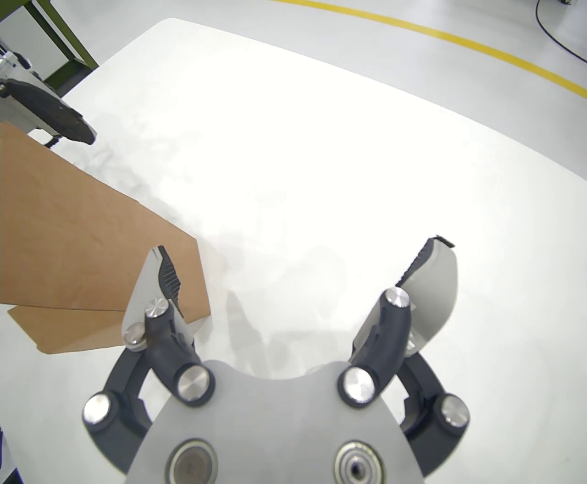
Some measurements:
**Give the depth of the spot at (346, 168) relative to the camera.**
9.2 inches

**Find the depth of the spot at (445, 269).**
3.0 inches

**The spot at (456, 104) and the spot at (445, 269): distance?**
54.3 inches

